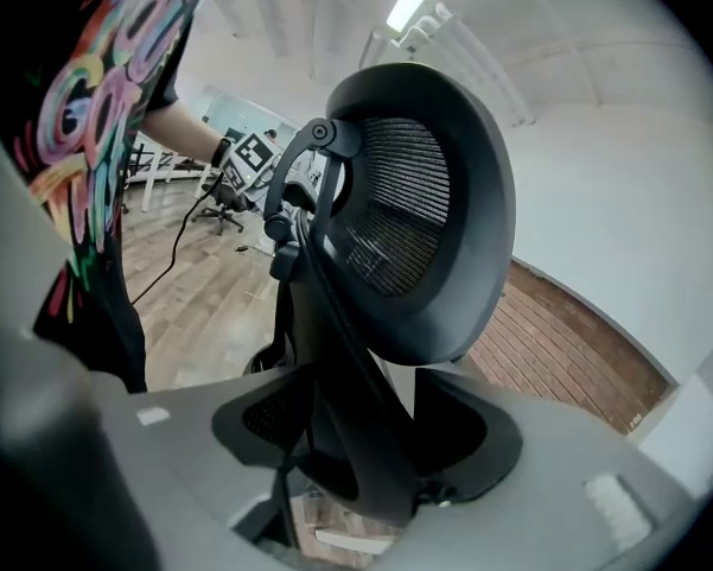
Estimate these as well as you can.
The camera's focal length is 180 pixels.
> How far away from the viewer does pixel x=482, y=162 sit?
6.5 cm.
> How far is it from pixel x=235, y=323 over to pixel x=472, y=205?
134.1 cm.
> Distance of pixel x=458, y=152 from camera < 17 cm? Reply YES or NO.
YES.
> Tell me how far into the scene pixel x=205, y=362 sits, measured from the camera.
76.1 cm.
> How far is pixel x=226, y=349 beyond pixel x=469, y=200 as seen from the camera?
81.5 cm.
> Work out how far pixel x=235, y=323 is from the camera's viewpoint.
106.1 cm.
> I want to know how far pixel x=472, y=205 is from the camera.
7.2 cm.
> Measure pixel x=469, y=200 to pixel x=226, y=349, straight line.
122.1 cm.
